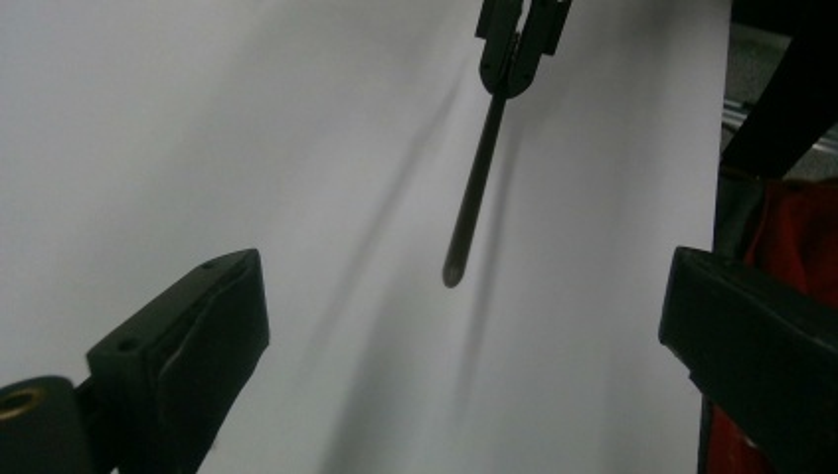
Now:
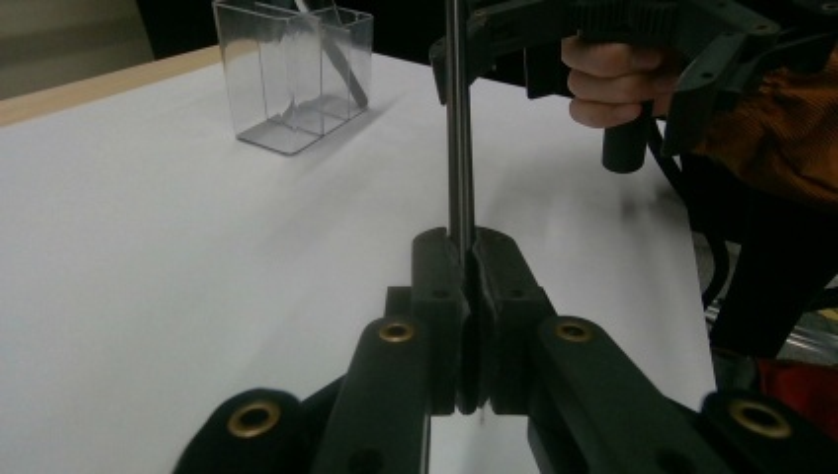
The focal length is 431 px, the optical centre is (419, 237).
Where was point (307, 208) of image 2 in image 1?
[273, 42]
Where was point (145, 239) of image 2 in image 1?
[96, 98]
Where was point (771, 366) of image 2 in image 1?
[779, 188]
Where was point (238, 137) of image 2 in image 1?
out of view
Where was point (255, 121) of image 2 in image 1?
out of view
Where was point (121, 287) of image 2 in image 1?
[84, 157]
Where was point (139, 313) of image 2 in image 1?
[111, 185]
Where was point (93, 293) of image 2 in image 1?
[57, 166]
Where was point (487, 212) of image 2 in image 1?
hidden
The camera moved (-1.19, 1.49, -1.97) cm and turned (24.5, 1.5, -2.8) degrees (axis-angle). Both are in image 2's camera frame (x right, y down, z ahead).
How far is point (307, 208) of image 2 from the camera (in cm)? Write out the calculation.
In image 1: (273, 42)
Lens distortion: small
With the camera's turn undone = (273, 42) rotated by (-24.5, -1.5, 2.8) degrees = (279, 231)
Disparity in x = 279 - 307 = -28 px
Pixels from centre = 279 - 419 = -140 px
Depth = (focal length * move right - pixels from centre * move ahead) / disparity = (431 * (-1.19) - (-140) * (-1.97)) / (-28) = (-512.89 - 275.8) / (-28) = -788.69 / (-28) = 28.2 cm
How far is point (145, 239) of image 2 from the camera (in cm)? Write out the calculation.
In image 1: (96, 98)
Lens distortion: small
With the camera's turn undone = (96, 98) rotated by (-24.5, -1.5, 2.8) degrees = (97, 271)
Disparity in x = 97 - 145 = -48 px
Pixels from centre = 97 - 419 = -322 px
Depth = (focal length * move right - pixels from centre * move ahead) / disparity = (431 * (-1.19) - (-322) * (-1.97)) / (-48) = (-512.89 - 634.34) / (-48) = -1147.23 / (-48) = 23.9 cm
